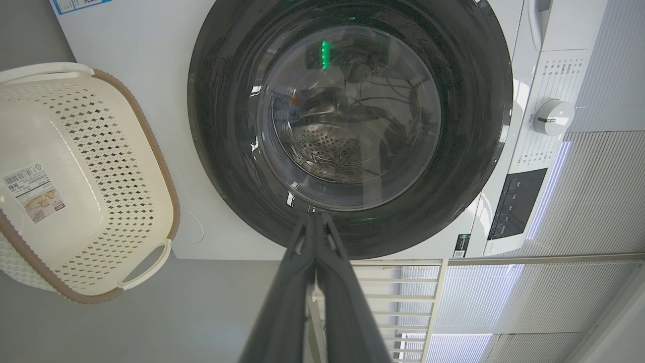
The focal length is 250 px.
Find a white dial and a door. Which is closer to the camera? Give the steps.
White dial: at (553, 116), depth ≈ 31.9 cm
Door: at (227, 126), depth ≈ 35.5 cm
Comparison: 31.9 < 35.5
Answer: white dial
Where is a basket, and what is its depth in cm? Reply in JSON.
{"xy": [150, 146], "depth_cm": 39.4}
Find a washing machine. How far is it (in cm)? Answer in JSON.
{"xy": [141, 51], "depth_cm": 34.7}
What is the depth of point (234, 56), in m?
0.31
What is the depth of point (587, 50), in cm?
27.5
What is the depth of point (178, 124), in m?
0.40
